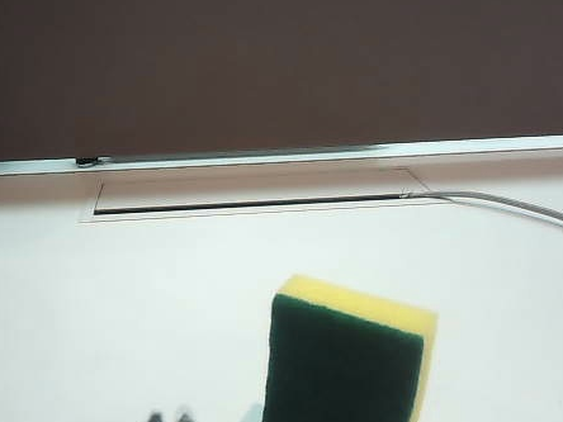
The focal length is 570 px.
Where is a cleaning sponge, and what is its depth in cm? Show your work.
Pixel: (350, 352)
Edge pixels: (267, 379), (417, 415)
Span in the image = √((417 - 267)² + (415 - 379)²) = 154 px
Physical span ≈ 7.1 cm
Depth = focal length · physical span / span in the image = 570 · 7.1 / 154 = 26.3 cm
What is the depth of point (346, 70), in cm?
70.8
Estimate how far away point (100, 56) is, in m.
0.681
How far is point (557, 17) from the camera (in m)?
0.692
